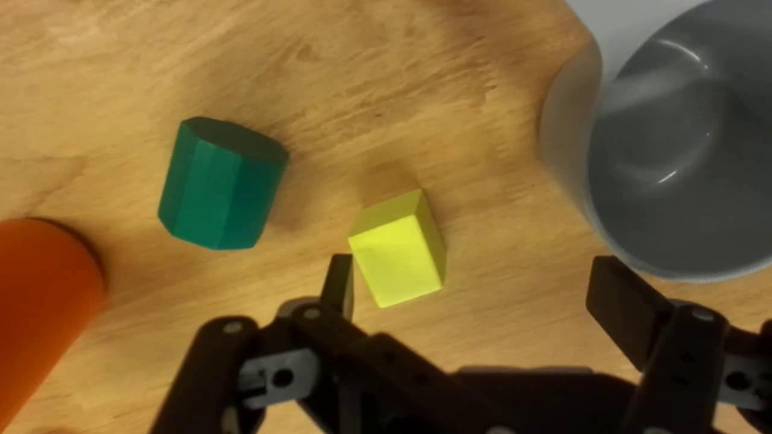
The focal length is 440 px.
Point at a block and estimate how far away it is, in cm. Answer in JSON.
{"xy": [229, 160], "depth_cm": 14.7}
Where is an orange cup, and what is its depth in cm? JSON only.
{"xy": [52, 282], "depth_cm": 16.9}
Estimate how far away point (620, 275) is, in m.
0.14
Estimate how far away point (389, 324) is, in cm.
21.3
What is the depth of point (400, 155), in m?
0.18
